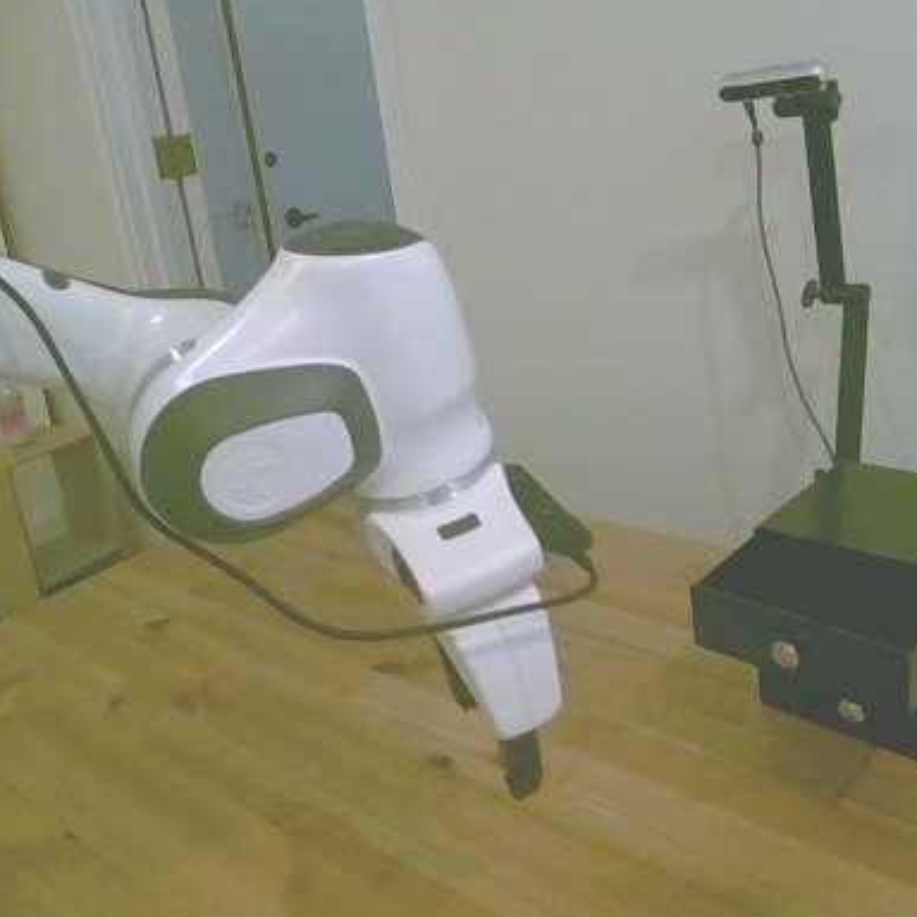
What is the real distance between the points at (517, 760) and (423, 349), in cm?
25.5
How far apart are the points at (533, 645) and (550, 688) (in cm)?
2.7
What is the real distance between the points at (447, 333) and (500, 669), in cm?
16.7
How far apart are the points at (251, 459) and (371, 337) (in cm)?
7.8
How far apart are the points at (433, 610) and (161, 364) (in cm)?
17.6
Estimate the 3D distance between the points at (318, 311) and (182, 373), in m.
0.068
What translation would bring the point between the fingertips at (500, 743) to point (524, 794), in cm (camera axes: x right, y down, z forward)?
1.3, 1.2, -4.5
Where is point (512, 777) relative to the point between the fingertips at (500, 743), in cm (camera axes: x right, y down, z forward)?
0.5, -0.4, -5.7
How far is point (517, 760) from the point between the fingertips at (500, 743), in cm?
6.5
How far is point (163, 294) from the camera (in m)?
0.537
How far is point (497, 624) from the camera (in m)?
0.461
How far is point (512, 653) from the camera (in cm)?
46.2
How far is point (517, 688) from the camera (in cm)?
46.7
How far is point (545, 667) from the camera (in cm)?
47.0
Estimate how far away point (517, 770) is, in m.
0.547
